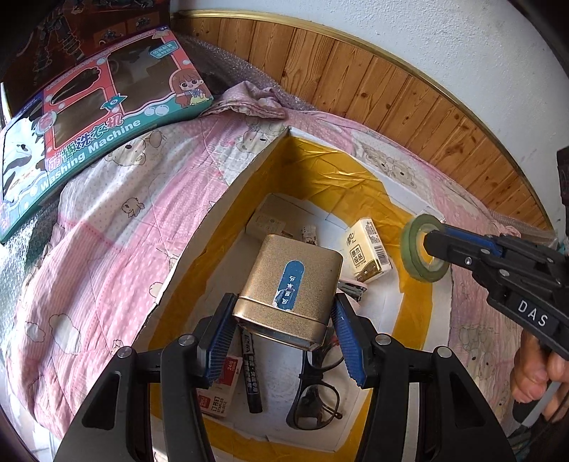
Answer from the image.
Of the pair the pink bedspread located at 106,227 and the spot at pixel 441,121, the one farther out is the spot at pixel 441,121.
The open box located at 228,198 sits 7 inches from the camera.
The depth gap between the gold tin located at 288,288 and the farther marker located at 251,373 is 3 inches.
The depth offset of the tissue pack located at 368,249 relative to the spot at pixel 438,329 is 4 inches.
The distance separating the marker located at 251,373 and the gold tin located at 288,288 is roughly 6 inches.
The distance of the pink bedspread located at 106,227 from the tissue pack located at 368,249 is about 14 inches.
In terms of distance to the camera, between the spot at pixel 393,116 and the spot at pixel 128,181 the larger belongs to the spot at pixel 393,116.
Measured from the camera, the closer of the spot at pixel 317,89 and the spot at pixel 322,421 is the spot at pixel 322,421.
